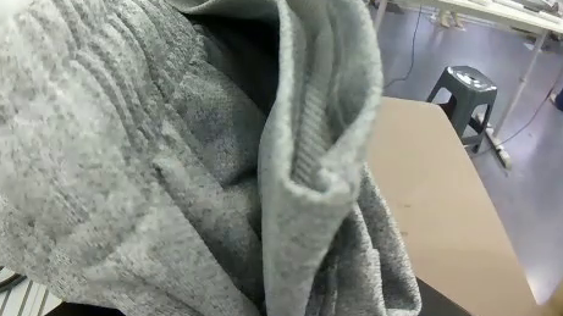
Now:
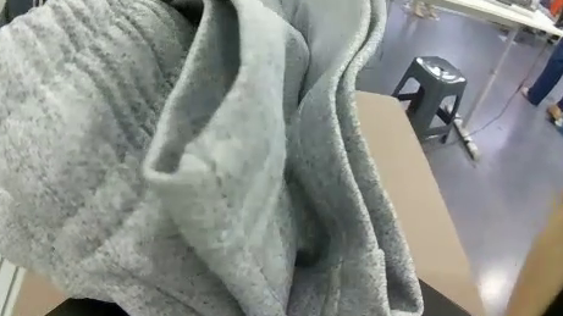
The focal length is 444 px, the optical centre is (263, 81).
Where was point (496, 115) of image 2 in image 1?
[526, 122]
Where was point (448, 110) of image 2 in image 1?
[480, 119]
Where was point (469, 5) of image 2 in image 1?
[498, 13]
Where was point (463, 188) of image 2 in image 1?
[496, 196]
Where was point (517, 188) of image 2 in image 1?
[548, 195]
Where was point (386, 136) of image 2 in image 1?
[432, 142]
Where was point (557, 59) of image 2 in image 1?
out of view
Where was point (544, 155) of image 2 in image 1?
out of view
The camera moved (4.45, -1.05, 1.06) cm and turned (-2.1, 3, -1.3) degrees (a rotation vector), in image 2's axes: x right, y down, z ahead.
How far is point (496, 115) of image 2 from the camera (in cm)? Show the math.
Match in image 1: (526, 122)
Lens distortion: too large to triangulate
Depth by eye: about 279.2 cm
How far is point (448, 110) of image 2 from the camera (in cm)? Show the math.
Match in image 1: (480, 119)
Lens distortion: too large to triangulate
Depth by eye: about 232.9 cm
